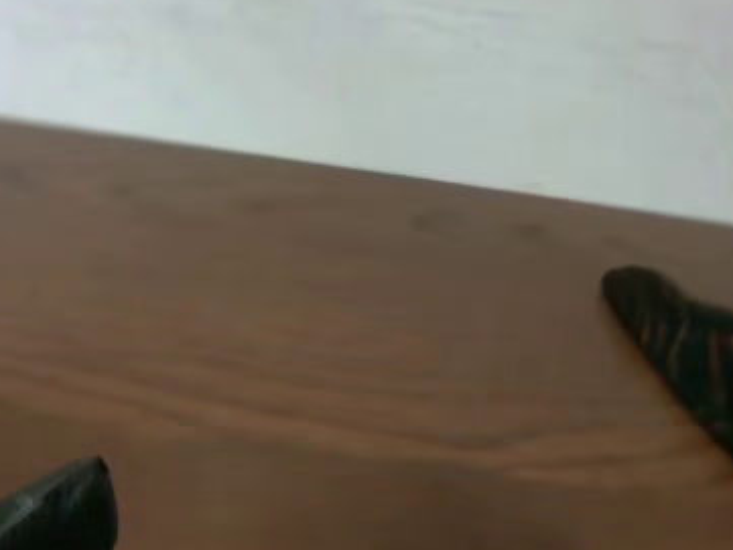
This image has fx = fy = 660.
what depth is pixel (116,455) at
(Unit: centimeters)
About 31.5 cm from the camera.
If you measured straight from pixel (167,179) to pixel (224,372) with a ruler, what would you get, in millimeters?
That's roughly 251 mm.
